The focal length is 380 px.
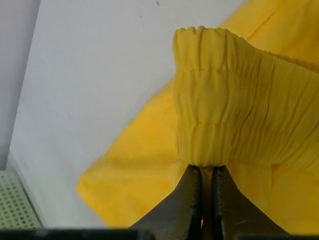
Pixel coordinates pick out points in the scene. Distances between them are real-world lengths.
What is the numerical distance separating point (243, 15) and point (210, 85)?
0.703 ft

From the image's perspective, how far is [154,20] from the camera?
452 mm

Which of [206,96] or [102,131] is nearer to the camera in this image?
[206,96]

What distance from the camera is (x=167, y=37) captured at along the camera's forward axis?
1.437 feet

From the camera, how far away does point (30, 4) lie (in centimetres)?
64.4

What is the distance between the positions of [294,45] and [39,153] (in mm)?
618

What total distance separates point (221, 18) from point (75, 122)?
354 millimetres

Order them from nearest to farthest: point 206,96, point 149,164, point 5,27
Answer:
point 206,96, point 149,164, point 5,27

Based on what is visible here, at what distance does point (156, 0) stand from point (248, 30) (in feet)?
0.49

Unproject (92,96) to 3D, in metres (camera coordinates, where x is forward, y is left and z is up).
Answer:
(0.587, 0.105, 0.034)

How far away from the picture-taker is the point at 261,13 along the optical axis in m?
0.32

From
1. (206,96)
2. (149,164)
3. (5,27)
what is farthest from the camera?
(5,27)

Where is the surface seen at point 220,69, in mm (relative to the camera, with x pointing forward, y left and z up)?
(147, -23, 20)

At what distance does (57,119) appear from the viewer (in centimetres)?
69.4

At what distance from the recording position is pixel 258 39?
326 millimetres

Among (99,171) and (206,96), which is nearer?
(206,96)

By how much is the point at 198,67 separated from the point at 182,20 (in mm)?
283

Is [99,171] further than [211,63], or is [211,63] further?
[99,171]

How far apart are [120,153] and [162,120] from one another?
114 mm

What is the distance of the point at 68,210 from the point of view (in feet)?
2.42

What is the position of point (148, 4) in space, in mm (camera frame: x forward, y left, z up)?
(455, 16, 136)

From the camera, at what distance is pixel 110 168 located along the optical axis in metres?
0.57

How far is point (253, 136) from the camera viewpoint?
18.3cm
